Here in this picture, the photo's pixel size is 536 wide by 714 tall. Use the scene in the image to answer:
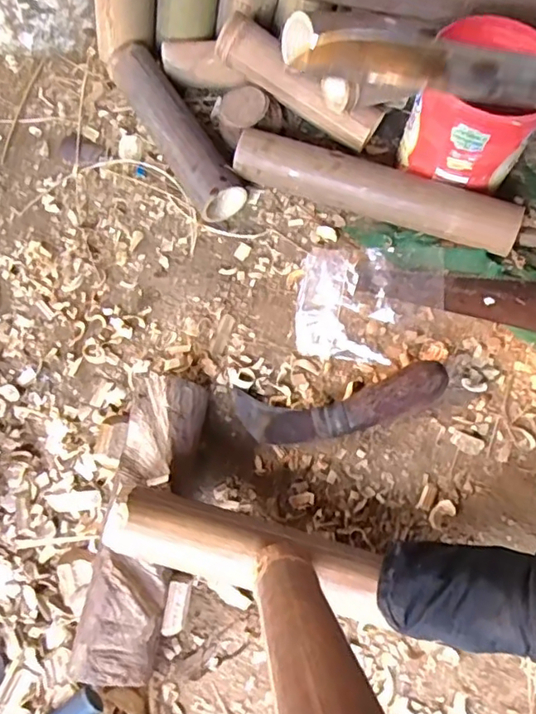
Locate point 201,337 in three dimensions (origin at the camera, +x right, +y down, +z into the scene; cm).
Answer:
(-7.3, -2.1, 63.4)

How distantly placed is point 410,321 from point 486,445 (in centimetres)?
15.6

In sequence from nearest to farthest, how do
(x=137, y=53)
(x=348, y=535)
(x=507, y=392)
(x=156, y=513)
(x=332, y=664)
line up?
(x=332, y=664)
(x=156, y=513)
(x=348, y=535)
(x=507, y=392)
(x=137, y=53)

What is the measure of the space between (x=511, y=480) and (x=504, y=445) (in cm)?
3.6

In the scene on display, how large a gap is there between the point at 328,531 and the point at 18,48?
741mm

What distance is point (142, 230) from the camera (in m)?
0.694

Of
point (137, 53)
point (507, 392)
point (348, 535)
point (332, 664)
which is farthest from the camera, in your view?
point (137, 53)

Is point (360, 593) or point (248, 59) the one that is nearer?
point (360, 593)

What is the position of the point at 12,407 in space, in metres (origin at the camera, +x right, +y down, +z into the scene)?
(-0.272, 0.053, 0.614)

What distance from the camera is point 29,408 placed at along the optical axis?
2.021ft

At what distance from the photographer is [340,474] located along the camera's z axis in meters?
0.577

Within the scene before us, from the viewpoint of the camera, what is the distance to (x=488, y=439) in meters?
0.598

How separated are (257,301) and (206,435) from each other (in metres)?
0.165

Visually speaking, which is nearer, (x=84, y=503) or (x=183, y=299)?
(x=84, y=503)

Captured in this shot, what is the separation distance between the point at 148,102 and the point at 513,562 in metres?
0.629

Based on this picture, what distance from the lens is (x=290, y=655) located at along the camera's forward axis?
289 mm

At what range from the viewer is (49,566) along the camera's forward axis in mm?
551

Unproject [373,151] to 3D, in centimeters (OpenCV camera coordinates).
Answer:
(13.4, -26.2, 73.3)

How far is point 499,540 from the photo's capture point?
55.8cm

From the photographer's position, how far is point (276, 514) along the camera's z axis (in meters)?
0.560

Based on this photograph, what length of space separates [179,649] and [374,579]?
0.638 feet

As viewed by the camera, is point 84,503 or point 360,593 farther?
point 84,503

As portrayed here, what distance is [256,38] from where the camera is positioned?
66.5cm
